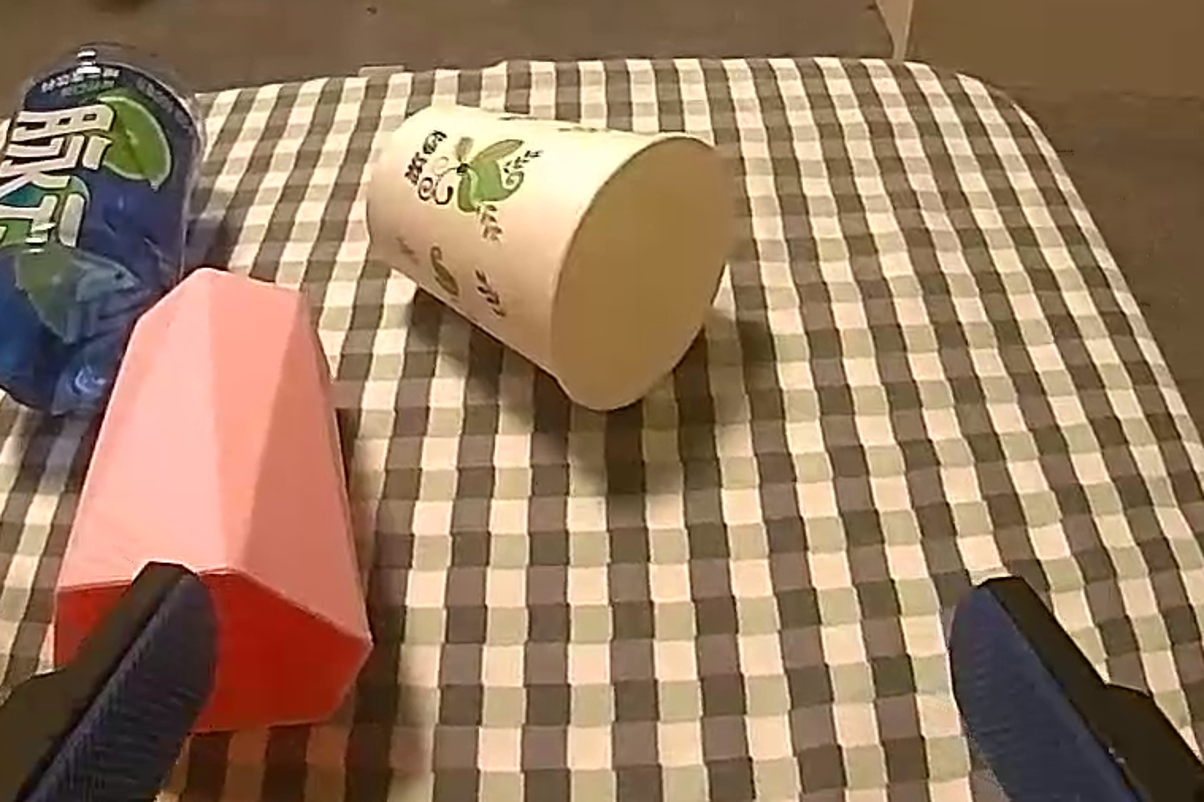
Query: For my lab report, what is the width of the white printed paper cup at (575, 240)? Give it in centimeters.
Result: 6 centimeters
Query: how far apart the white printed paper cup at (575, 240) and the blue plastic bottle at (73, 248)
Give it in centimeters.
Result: 13 centimeters
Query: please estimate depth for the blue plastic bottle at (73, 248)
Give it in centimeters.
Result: 22 centimeters
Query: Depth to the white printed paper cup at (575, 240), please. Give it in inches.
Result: 9 inches
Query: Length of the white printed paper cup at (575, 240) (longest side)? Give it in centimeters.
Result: 10 centimeters
